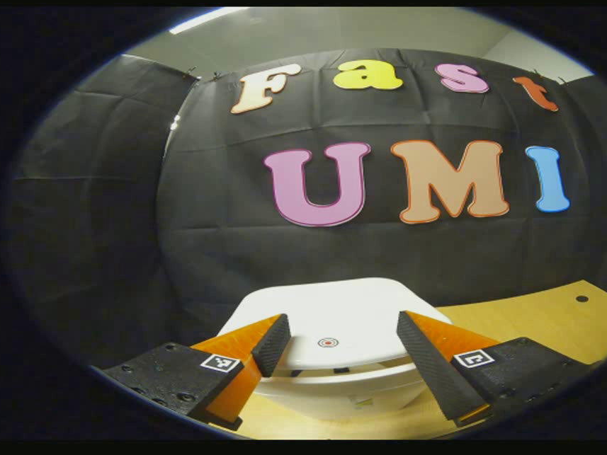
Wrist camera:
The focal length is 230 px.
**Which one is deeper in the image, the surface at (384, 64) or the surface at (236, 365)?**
the surface at (384, 64)

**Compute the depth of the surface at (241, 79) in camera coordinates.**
~67.7 cm

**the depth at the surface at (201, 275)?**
~76.1 cm

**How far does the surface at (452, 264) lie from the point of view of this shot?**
~53.7 cm

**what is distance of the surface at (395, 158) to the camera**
~53.5 cm

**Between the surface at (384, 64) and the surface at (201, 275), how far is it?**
~107.5 cm

